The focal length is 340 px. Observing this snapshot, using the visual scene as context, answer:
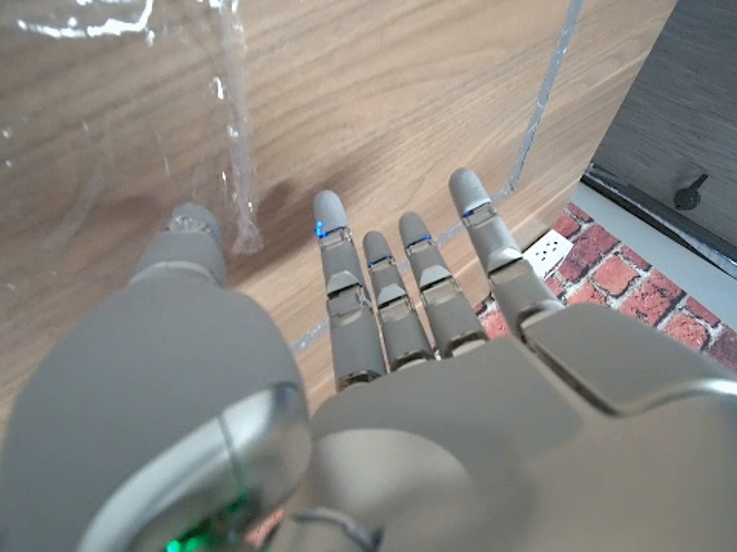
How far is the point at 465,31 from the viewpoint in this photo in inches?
7.84

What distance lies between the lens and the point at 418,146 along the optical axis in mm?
235

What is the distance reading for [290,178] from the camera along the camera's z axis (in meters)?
0.18

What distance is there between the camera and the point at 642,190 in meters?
1.54

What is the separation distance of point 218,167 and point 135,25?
2.08 inches

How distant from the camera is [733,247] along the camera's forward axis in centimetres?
139.7

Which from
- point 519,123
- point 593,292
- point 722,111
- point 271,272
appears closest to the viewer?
point 271,272

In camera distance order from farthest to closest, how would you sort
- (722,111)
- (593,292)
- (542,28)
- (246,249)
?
1. (722,111)
2. (593,292)
3. (542,28)
4. (246,249)

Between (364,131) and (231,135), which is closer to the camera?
(231,135)

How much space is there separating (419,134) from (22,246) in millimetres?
204

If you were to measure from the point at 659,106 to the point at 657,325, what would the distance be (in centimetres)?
115.1

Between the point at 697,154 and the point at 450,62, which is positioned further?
the point at 697,154

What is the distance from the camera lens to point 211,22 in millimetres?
122

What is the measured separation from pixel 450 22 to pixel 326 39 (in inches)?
3.16

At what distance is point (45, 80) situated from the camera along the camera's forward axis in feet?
0.34

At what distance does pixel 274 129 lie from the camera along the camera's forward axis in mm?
160

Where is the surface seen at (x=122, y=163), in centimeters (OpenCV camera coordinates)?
(-9.2, -3.9, 13.0)

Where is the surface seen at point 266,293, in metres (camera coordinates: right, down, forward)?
(-0.067, 0.011, 0.227)

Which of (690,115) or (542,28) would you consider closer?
(542,28)

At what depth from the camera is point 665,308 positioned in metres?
0.62

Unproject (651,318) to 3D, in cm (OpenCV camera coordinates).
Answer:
(51.9, 7.2, 61.5)

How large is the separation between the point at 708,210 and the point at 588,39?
1.65 meters

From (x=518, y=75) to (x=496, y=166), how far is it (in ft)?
0.27
